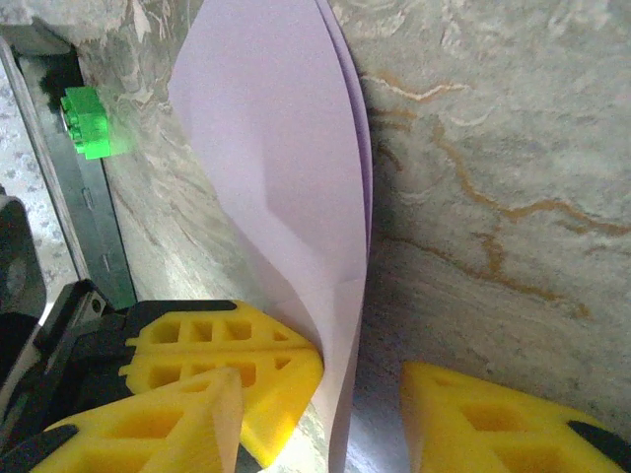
Question: Relative to my gripper, is the paper seen at <261, 99> on the left or the right?
Answer: left

Question: What's the straight-line gap from fingertip to the green block?
Answer: 0.297 m

Question: Tool tip moves 0.09 m along its heading. Still short of the paper seen at <261, 99> afterwards? Reply YES or NO.
Answer: NO

